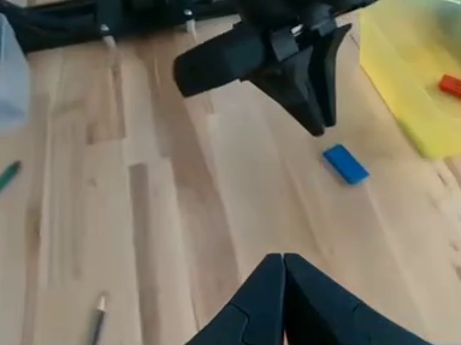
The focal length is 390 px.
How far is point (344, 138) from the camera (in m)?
0.412
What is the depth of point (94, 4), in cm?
52.3
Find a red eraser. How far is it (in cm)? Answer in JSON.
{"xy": [460, 88], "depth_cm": 42.8}
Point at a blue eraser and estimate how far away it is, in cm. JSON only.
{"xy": [340, 158], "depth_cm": 39.3}
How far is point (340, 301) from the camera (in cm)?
7.6
